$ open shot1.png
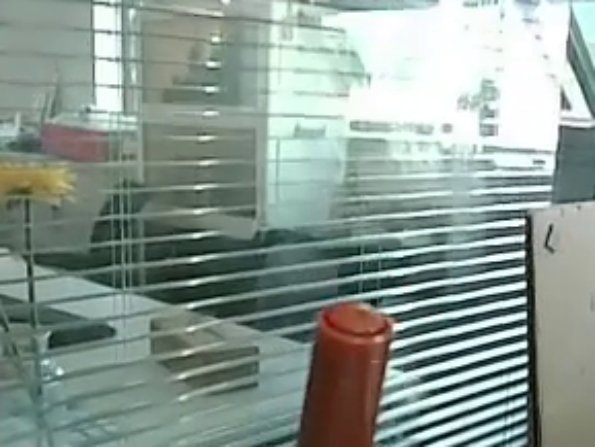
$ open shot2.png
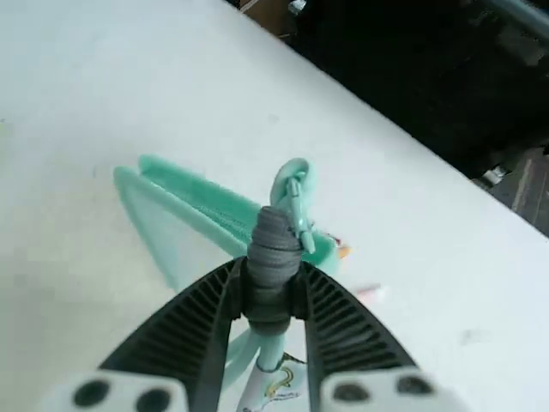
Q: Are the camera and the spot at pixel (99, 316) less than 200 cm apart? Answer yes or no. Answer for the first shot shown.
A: Yes
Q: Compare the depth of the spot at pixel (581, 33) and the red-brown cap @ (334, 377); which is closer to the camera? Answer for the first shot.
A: The red-brown cap @ (334, 377), it seems.
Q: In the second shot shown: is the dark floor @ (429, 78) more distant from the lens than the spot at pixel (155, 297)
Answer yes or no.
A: Yes
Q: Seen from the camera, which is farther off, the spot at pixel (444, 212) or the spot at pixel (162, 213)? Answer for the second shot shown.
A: I think the spot at pixel (444, 212).
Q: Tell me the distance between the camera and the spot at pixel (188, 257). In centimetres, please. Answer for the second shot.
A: I'd estimate 37.2 cm.
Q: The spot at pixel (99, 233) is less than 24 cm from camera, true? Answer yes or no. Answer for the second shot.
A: No
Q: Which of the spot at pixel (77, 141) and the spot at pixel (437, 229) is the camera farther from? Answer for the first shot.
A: The spot at pixel (437, 229) is further.
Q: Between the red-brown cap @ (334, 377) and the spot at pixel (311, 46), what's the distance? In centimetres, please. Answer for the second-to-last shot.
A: Best guess: 86.3 cm.
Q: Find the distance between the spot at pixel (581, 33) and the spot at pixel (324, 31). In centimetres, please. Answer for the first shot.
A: My estimate is 47.1 cm.
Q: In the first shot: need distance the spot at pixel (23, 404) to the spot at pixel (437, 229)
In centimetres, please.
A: Roughly 55.2 cm.
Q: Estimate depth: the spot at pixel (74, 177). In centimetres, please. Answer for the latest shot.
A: That's 37.2 cm.
